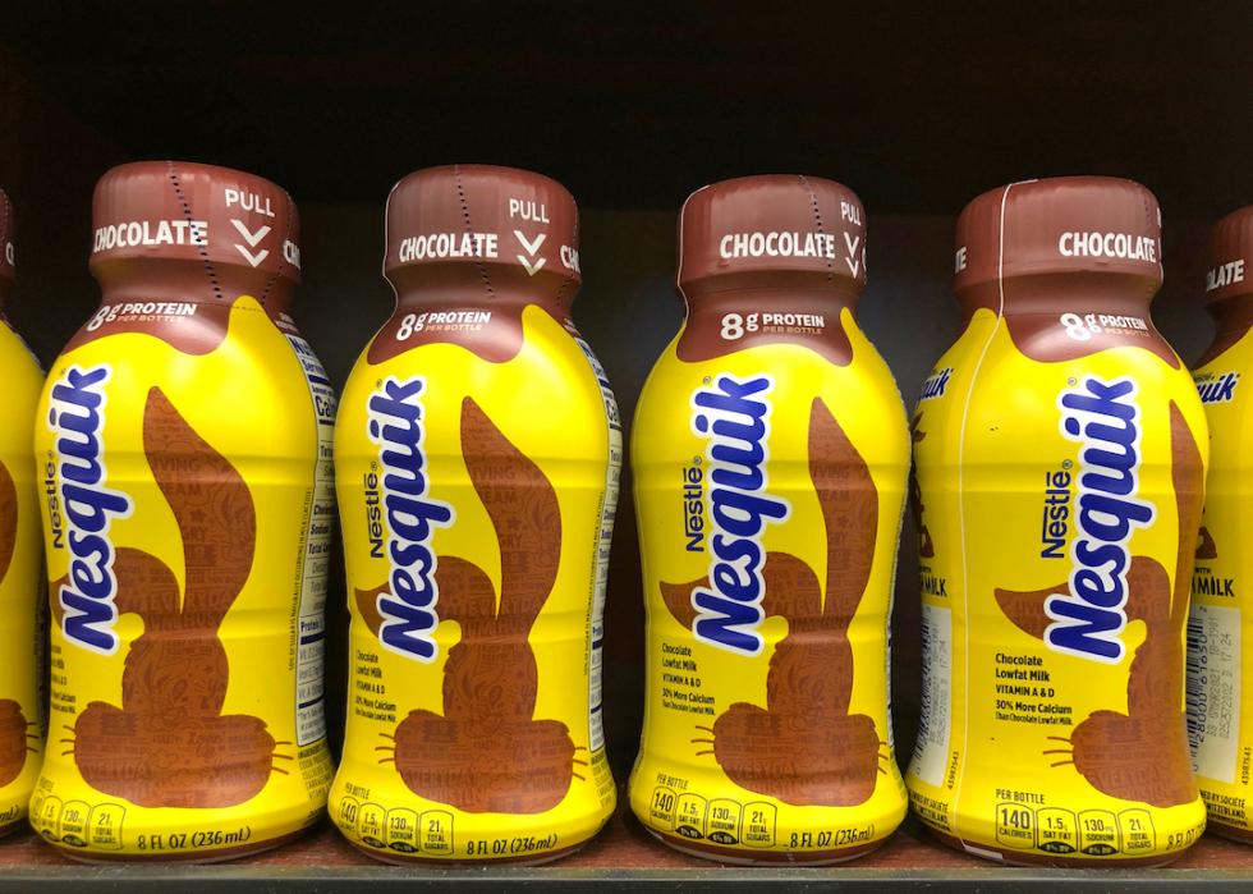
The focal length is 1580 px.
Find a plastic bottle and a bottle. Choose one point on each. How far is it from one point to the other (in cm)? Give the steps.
Plastic bottle: pixel (184, 530), depth ~ 31.8 cm
Bottle: pixel (478, 533), depth ~ 31.7 cm
Difference in the image plane ~ 5.9 cm
Depth difference = 31.8 - 31.7 = 0.1 cm
Total distance = sqrt(difference in the image plane**2 + depth difference**2) = sqrt(5.9**2 + 0.1**2) = 5.9 cm
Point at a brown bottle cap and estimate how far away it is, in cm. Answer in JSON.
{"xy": [196, 220], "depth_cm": 32.8}
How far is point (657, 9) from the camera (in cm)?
34.3
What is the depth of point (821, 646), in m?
0.32
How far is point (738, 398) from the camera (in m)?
0.32
